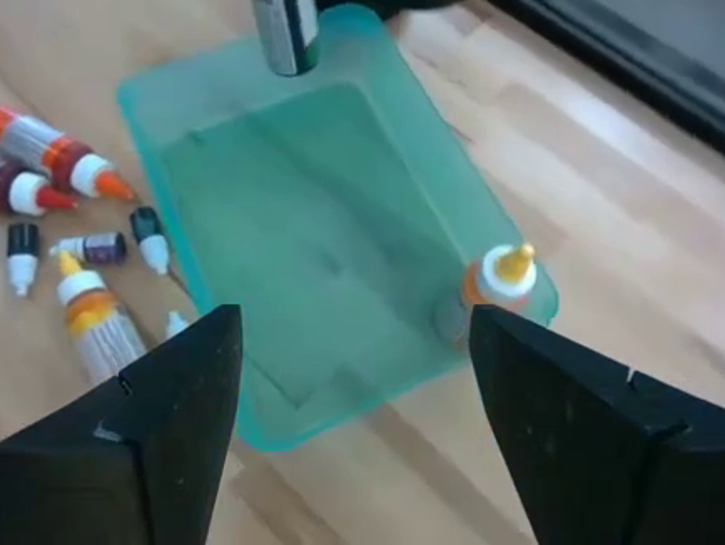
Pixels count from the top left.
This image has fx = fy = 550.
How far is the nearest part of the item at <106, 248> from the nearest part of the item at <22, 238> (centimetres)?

0.9

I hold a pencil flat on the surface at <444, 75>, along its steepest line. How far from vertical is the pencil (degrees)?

90

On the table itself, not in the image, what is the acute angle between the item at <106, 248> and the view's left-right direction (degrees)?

4

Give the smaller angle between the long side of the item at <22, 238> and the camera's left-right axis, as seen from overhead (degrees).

78

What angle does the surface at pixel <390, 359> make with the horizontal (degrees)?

0

